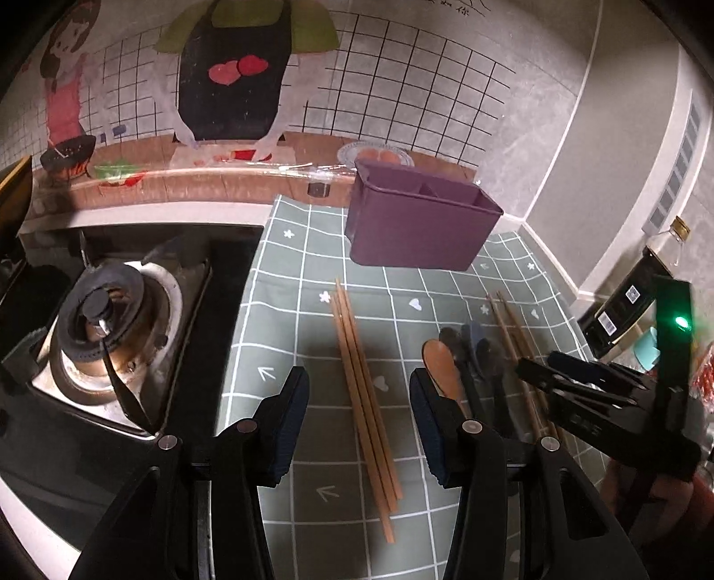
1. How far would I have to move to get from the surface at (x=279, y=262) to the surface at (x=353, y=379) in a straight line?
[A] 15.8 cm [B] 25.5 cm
A
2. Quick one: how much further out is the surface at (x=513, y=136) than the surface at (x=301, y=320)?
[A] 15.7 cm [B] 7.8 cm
B
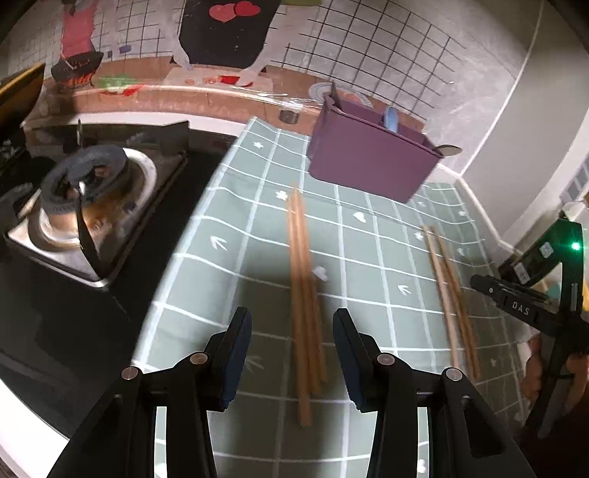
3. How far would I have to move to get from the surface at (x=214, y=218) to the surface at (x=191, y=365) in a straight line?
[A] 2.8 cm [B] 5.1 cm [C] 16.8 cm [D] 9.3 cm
C
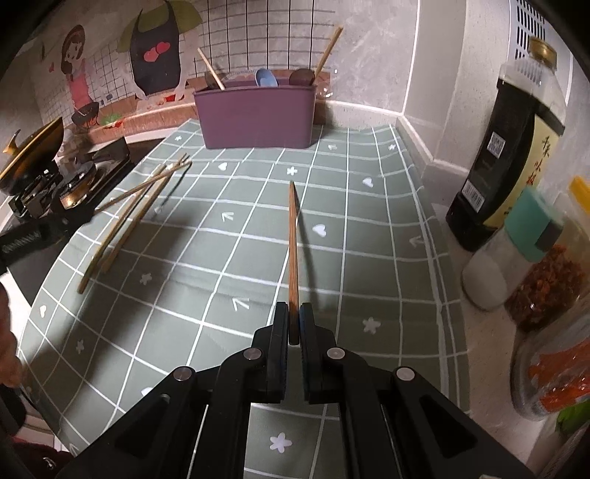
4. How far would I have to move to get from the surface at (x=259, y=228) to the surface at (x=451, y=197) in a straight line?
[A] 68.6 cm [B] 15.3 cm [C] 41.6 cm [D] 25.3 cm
D
